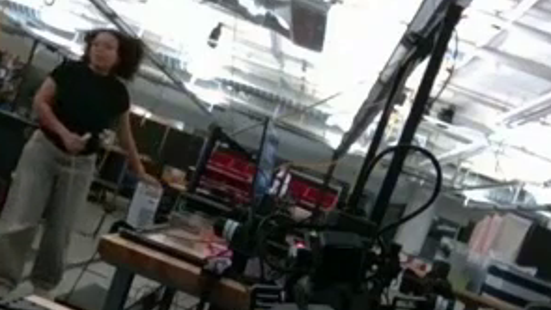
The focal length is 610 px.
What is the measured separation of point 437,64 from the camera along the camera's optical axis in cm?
190.7

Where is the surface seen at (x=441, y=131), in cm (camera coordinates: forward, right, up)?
(543.6, 145.2, 19.0)

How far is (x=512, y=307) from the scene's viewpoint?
371.0 centimetres

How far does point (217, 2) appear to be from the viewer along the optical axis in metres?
5.456

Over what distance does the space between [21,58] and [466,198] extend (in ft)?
13.855

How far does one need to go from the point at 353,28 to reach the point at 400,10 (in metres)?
0.647

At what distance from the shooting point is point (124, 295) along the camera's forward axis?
6.220ft

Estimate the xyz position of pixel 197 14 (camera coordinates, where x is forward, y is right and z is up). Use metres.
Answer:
(5.713, -0.725, 1.271)

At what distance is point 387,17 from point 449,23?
3197mm

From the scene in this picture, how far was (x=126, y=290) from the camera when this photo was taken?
1891 mm

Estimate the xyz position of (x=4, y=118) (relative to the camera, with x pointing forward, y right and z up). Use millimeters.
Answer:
(5505, -2477, 327)

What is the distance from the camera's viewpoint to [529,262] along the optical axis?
425.1cm

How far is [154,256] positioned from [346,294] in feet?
4.220

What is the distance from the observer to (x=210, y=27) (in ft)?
18.725

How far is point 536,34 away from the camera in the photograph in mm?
4596

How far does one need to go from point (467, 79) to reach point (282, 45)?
1634 mm

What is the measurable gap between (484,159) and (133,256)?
4192 millimetres

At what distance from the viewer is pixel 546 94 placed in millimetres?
5081
